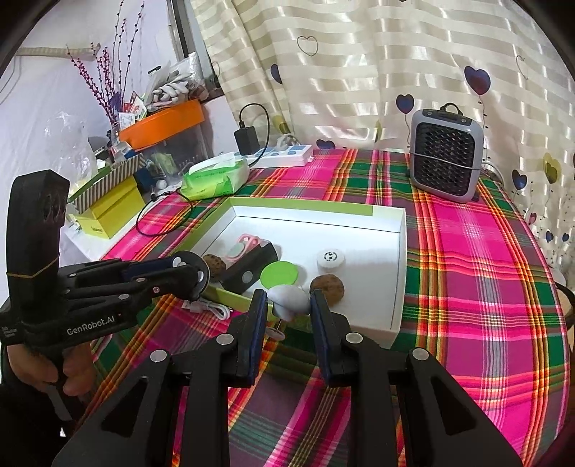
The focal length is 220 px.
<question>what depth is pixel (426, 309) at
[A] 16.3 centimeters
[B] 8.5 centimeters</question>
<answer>[A]</answer>
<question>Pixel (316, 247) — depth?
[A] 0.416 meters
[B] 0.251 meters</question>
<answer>[B]</answer>
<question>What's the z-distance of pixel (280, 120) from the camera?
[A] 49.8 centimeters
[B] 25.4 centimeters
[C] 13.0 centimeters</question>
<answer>[A]</answer>
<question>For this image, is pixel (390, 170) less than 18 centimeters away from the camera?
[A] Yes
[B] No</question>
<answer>[B]</answer>
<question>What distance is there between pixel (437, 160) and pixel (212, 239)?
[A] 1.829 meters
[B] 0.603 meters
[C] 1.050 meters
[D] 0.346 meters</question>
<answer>[D]</answer>
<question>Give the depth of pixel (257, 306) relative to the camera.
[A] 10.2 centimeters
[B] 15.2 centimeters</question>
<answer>[A]</answer>
